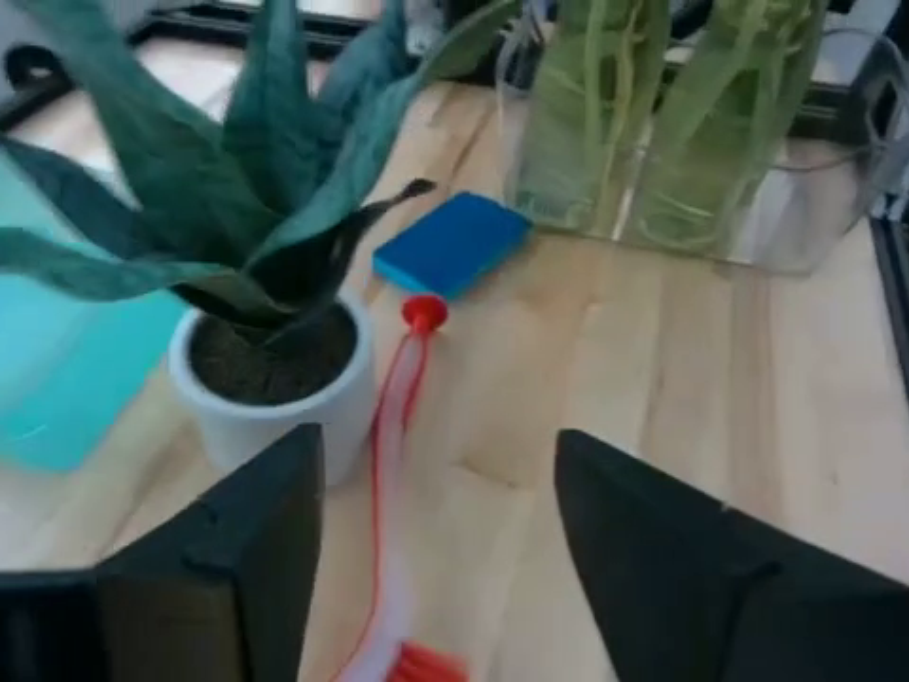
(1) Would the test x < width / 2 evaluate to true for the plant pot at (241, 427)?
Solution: yes
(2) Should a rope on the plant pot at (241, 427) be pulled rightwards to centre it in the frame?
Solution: yes
